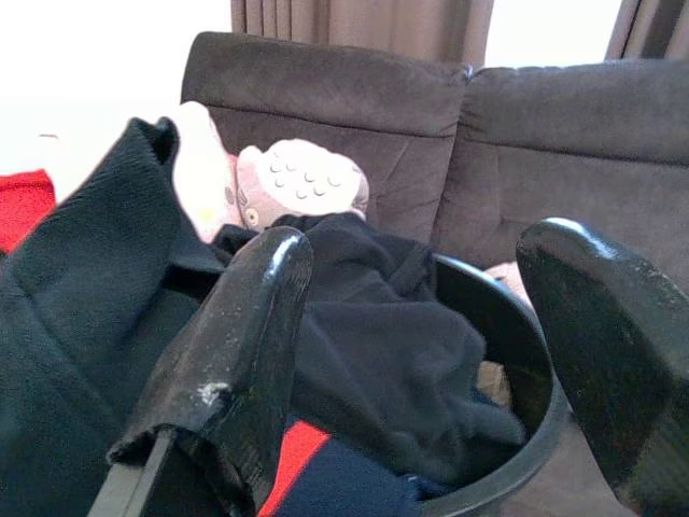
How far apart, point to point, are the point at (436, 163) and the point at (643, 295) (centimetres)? The direct distance between the point at (436, 163) and the point at (643, 295) works out to 100.1cm.
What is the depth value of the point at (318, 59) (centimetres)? The range from the camera to the point at (318, 59) is 110.1cm.
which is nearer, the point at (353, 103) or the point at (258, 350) Out of the point at (353, 103) and the point at (258, 350), closest to the camera is the point at (258, 350).
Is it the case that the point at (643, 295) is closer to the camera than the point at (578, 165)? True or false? true
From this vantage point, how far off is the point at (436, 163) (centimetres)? The camera sees the point at (436, 163) at a depth of 102.9cm.
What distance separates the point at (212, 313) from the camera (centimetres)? Looking through the camera, the point at (212, 313) is about 6.7cm away.
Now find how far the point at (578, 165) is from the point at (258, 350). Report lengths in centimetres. Going straight from the point at (258, 350) to the point at (578, 165) covers 102.7cm.
